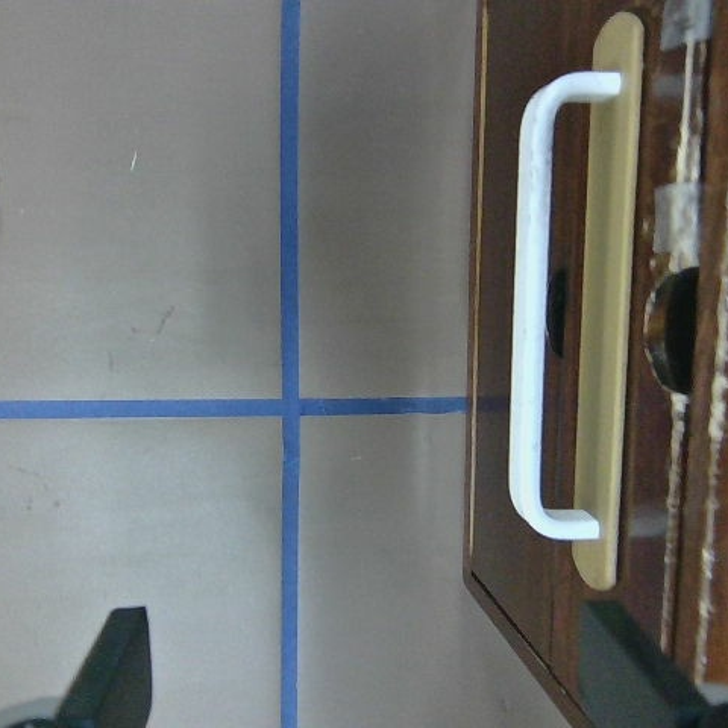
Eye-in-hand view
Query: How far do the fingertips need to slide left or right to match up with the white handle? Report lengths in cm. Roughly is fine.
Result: Right: 8 centimetres.
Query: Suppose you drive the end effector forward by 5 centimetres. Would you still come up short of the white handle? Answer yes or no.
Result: Yes.
